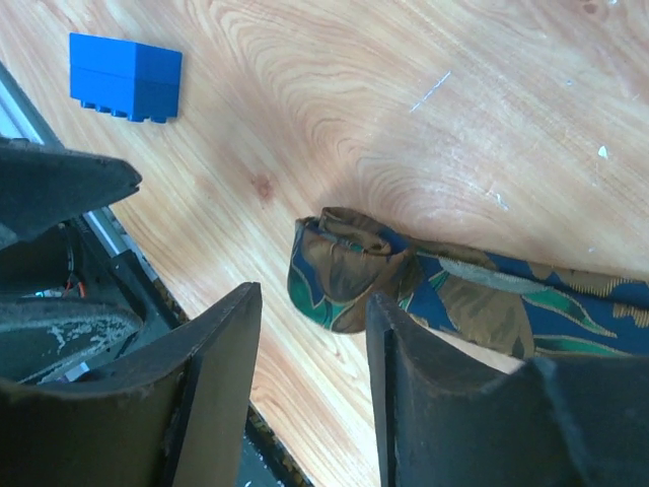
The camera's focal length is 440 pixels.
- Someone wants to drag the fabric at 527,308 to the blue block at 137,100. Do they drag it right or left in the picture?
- left
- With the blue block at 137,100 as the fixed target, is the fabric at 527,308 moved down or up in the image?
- up
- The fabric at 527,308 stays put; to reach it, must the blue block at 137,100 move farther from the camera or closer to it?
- closer
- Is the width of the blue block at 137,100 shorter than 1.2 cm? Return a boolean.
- false
